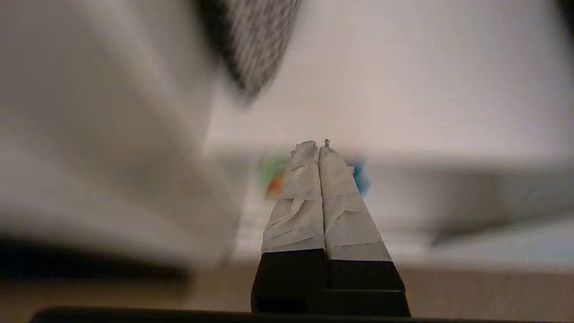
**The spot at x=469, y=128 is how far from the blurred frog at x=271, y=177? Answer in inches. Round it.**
21 inches

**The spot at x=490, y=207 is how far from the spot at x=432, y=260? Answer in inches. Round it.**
10 inches

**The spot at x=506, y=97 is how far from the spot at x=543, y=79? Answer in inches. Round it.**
4 inches

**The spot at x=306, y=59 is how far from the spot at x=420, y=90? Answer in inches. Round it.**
8 inches

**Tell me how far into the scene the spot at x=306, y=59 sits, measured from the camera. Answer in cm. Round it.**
53 centimetres

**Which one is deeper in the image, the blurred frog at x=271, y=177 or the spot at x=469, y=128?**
the blurred frog at x=271, y=177

